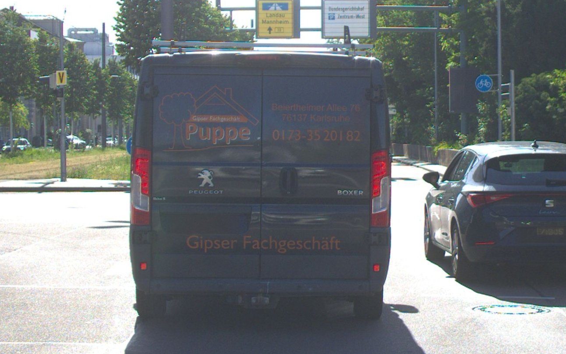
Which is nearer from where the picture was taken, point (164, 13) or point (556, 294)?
point (556, 294)

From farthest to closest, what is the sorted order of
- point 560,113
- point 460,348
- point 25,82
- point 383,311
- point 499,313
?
point 25,82
point 560,113
point 499,313
point 383,311
point 460,348

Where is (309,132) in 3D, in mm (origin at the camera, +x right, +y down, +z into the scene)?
(200, -328, 11300)

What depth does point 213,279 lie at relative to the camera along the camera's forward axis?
1135cm

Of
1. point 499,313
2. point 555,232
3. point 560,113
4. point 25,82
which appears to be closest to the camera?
point 499,313

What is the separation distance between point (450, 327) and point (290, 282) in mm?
1592

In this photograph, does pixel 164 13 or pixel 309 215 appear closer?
pixel 309 215

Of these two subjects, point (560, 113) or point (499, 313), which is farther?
point (560, 113)

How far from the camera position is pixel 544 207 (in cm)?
1460

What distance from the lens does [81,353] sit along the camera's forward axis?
1061 cm

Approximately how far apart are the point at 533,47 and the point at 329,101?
42824 millimetres

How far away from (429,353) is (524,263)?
3.89 meters

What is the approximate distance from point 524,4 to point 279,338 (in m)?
45.2

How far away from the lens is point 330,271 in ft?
37.2

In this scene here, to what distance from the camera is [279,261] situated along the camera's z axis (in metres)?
11.3

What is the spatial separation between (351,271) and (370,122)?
113cm

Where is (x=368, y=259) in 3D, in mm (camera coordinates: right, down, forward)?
(642, 616, 11312)

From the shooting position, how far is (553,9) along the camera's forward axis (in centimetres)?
5291

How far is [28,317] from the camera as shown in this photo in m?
12.5

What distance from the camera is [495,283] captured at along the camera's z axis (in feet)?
50.9

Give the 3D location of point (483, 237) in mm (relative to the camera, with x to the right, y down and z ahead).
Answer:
(1994, 596, 14897)

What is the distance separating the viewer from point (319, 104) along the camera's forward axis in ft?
37.0

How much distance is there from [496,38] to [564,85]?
902 cm
